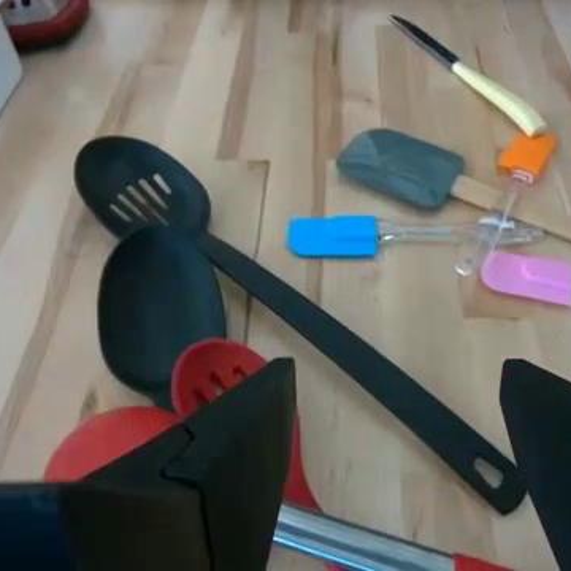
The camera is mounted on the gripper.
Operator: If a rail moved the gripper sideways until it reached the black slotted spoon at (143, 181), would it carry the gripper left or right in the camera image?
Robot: Left.
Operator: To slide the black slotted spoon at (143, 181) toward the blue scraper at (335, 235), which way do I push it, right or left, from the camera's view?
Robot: Right.
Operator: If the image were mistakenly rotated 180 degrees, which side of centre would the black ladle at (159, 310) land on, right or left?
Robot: Right.
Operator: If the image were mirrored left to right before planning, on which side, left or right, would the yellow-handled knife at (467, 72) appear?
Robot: Left.
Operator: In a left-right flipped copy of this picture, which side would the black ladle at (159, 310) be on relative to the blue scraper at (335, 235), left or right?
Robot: Right.
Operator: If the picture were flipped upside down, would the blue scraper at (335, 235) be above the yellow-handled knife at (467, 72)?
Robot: Yes.
